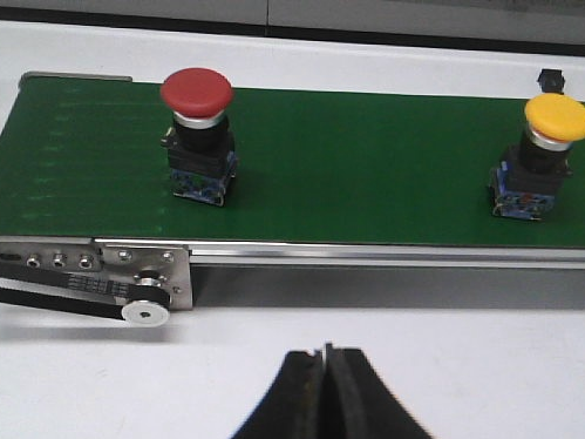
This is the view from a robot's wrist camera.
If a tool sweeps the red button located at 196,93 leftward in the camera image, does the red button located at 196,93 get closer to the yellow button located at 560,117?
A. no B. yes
A
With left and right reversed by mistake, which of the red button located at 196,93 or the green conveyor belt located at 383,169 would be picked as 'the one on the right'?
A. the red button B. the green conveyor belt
A
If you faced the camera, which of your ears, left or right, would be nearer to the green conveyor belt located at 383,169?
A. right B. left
B
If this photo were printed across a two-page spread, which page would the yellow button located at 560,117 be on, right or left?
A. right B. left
A
